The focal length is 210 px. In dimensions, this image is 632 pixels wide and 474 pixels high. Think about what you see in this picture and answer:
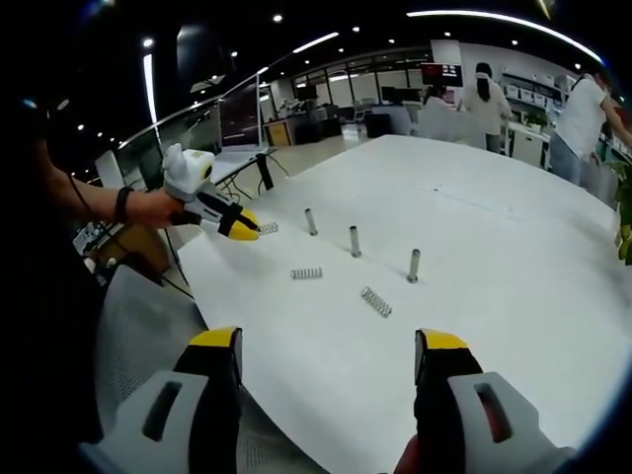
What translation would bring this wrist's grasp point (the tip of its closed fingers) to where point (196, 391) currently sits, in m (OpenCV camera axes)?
(-0.042, -0.017, -0.084)

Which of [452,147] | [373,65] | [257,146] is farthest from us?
[373,65]

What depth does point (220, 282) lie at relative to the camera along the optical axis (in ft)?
1.210

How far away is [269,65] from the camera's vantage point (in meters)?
4.270

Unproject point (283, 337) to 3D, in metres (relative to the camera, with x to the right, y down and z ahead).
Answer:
(-0.055, 0.131, 0.260)

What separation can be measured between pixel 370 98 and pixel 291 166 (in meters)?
3.394

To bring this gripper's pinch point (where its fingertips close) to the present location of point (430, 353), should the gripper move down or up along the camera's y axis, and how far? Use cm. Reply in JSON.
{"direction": "up", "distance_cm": 1.7}

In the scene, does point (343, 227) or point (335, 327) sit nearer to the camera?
point (335, 327)

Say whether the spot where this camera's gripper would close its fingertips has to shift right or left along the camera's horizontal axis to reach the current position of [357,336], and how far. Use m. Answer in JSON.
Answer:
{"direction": "right", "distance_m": 0.039}

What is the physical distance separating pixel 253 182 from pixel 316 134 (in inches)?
95.21

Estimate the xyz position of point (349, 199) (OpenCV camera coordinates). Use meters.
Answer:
(0.063, -0.105, 0.522)

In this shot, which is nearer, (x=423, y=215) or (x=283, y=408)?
(x=283, y=408)

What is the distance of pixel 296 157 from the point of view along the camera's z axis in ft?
12.858

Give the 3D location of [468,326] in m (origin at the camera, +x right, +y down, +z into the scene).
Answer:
(0.188, 0.111, 0.209)

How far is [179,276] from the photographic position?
1620mm

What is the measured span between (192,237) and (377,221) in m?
2.481

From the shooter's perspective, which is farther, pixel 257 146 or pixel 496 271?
pixel 257 146

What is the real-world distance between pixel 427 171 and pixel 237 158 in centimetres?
60.1

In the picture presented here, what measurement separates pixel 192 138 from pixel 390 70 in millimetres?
5830

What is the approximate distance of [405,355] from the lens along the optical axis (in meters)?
0.208

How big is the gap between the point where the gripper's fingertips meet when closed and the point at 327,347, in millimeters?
135

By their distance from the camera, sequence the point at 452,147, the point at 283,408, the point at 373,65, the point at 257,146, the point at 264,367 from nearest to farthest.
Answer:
1. the point at 283,408
2. the point at 264,367
3. the point at 257,146
4. the point at 452,147
5. the point at 373,65

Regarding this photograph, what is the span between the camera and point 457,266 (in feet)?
0.950

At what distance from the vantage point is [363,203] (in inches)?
19.33

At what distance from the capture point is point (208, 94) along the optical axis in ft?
13.830

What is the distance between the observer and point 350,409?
0.171 meters

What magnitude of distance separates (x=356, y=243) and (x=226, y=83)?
663.2cm
